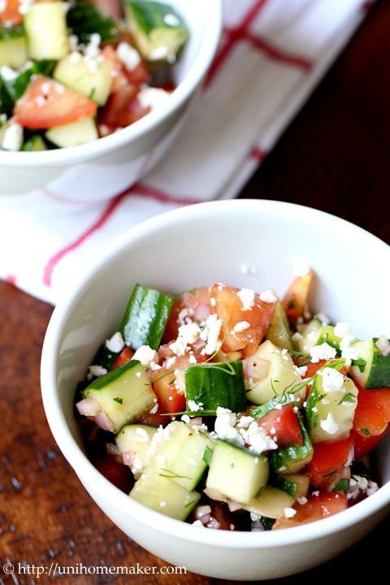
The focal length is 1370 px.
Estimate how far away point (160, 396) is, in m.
0.431
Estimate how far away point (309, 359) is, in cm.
43.5
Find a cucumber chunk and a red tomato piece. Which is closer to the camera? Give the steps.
Cucumber chunk: at (331, 406), depth: about 41.1 cm
Red tomato piece: at (51, 105), depth: about 51.4 cm
Compare the depths: 41.1 < 51.4
Closer: cucumber chunk
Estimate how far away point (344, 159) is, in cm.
54.8
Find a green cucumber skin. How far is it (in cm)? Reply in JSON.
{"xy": [145, 318], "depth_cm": 45.1}
